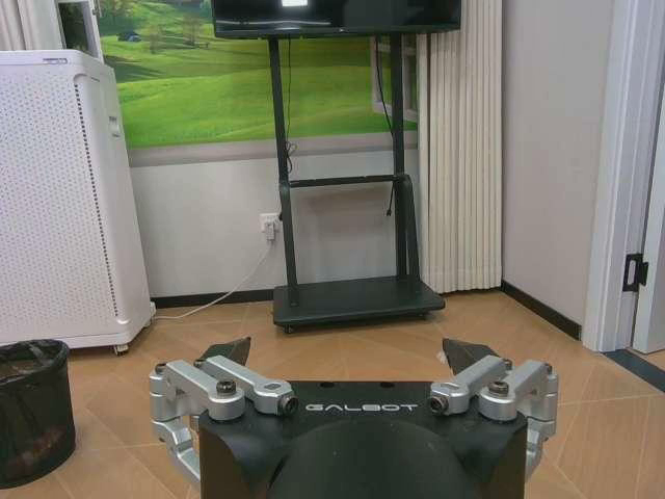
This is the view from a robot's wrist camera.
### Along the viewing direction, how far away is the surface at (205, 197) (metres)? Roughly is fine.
About 1.92 metres

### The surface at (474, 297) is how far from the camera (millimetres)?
About 1925 millimetres

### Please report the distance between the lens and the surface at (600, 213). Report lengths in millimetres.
About 1306 millimetres

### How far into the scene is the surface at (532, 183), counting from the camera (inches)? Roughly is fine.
About 66 inches

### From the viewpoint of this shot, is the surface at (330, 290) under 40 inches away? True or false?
False

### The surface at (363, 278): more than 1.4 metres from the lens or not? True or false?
True

